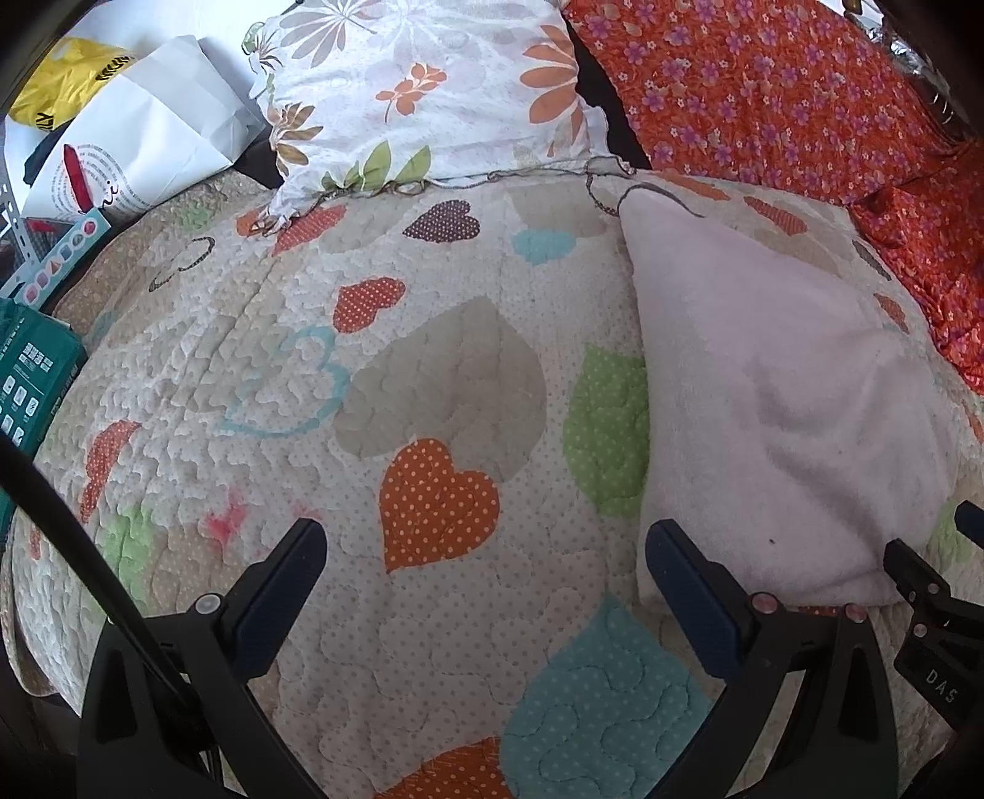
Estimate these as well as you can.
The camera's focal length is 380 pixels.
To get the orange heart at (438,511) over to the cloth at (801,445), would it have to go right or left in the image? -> right
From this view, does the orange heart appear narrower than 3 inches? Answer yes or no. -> Yes
